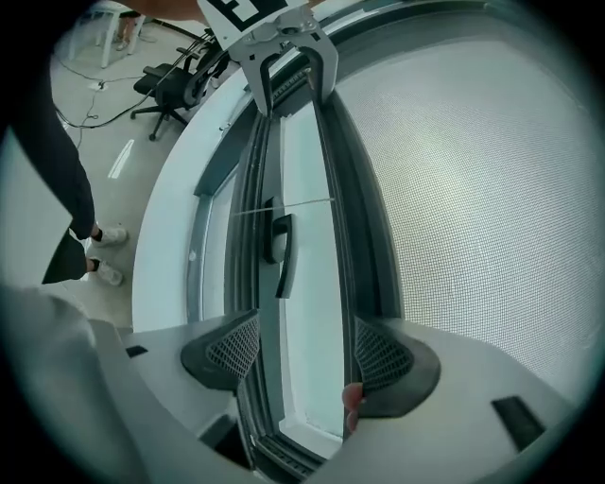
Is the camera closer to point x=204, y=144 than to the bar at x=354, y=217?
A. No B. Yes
A.
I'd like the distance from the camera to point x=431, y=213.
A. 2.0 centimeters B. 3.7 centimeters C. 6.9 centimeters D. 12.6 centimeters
D.
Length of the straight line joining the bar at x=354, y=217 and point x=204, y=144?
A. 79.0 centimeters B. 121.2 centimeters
B.
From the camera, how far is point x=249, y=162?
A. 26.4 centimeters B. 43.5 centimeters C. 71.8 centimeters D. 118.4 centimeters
A.
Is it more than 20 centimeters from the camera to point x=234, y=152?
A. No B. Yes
B.
